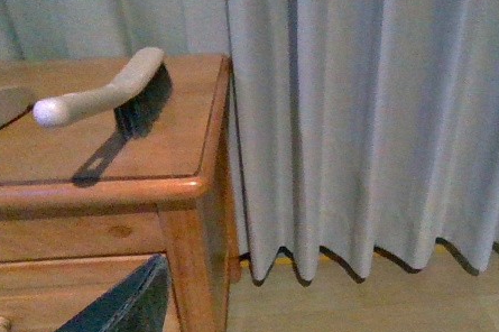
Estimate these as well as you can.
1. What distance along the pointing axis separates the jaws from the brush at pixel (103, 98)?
Roughly 30.5 centimeters.
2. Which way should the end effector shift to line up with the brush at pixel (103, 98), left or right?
Left, no doubt.
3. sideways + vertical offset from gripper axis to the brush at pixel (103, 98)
The gripper should go 19.7 centimeters to the left and 7.4 centimeters down.
